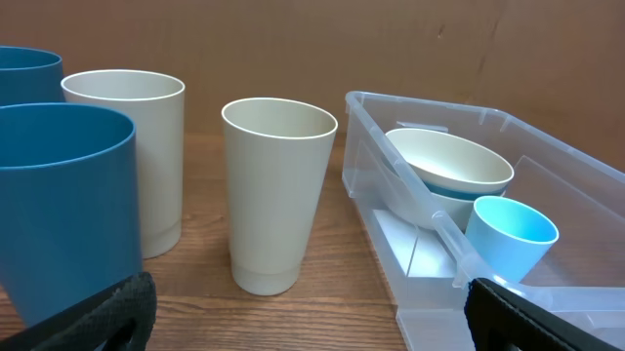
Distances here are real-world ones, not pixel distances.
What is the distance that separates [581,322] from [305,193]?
0.187 metres

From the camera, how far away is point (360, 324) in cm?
28.7

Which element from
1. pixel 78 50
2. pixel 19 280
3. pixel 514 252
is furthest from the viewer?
pixel 78 50

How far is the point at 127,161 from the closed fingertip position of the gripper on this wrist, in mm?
156

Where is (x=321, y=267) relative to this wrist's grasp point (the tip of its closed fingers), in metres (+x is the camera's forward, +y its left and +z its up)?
(0.247, -0.010, -0.065)

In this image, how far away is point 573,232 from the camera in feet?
1.267

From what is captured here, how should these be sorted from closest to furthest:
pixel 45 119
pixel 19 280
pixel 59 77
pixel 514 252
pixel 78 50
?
pixel 19 280 → pixel 45 119 → pixel 514 252 → pixel 59 77 → pixel 78 50

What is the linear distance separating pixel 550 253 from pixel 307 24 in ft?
1.609

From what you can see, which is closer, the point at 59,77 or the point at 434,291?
the point at 434,291

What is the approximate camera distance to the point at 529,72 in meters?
0.597

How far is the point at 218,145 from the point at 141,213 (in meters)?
0.290

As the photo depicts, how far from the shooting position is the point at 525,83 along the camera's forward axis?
607 millimetres

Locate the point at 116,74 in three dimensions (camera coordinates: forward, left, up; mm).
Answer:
(301, 189, 98)

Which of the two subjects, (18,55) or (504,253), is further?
(18,55)

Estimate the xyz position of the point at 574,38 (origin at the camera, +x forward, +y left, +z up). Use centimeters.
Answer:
(57.0, -47.4, 25.1)

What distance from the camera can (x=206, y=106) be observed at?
0.577 metres

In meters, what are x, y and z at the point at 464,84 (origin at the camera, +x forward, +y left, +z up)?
(0.597, -0.285, 0.175)

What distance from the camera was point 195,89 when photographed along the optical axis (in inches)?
21.97

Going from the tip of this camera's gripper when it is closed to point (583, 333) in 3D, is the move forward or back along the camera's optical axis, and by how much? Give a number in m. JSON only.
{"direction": "back", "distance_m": 0.033}

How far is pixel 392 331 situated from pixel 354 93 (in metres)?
0.325

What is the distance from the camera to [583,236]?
37.4cm

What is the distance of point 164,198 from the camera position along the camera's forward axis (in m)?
0.296

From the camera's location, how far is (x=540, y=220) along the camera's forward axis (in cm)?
31.3

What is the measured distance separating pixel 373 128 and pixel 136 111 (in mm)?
231

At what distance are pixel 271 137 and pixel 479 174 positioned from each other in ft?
1.184

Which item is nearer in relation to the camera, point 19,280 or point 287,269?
point 19,280

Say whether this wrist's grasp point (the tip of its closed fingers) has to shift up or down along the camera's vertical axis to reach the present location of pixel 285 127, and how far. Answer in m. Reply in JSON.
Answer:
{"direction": "up", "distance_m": 0.079}
